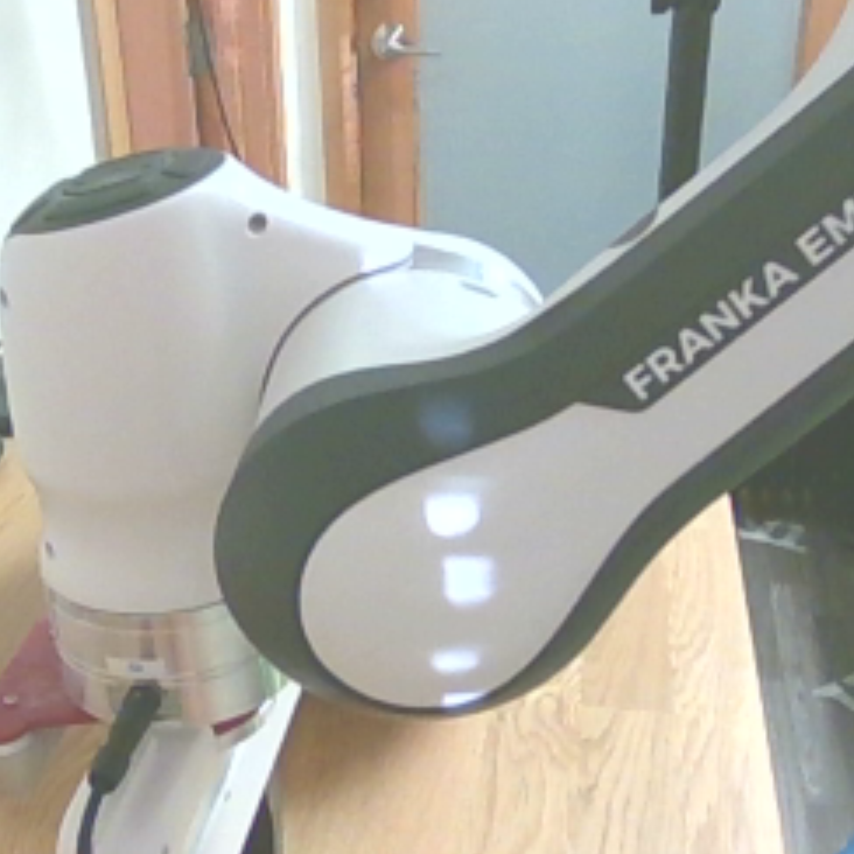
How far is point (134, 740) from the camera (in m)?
0.435
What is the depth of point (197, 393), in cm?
40.8
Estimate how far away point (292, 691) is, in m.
0.578
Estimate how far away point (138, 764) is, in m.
0.441
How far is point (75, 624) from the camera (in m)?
0.453
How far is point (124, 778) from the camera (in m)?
0.425
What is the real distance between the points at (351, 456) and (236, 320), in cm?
9.8
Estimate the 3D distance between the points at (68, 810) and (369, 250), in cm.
19.5
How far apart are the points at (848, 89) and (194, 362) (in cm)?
18.6
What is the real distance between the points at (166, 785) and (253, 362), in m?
0.136
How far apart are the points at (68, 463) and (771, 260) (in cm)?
20.9
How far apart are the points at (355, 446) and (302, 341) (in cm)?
8.2
